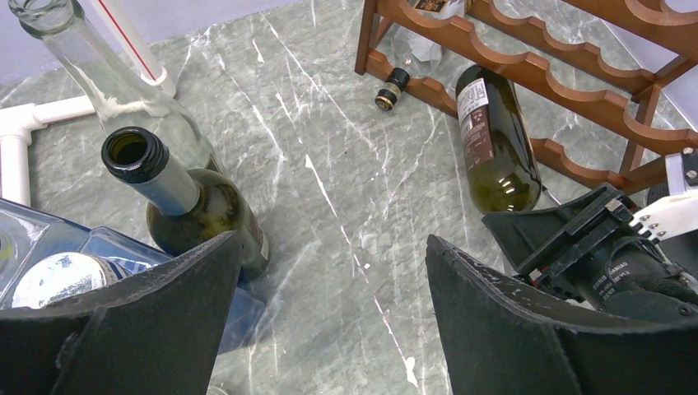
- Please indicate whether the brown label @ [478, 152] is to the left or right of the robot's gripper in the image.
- Right.
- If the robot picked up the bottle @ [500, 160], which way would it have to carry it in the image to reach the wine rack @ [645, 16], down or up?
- Up.
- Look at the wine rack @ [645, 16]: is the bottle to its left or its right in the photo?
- Left.
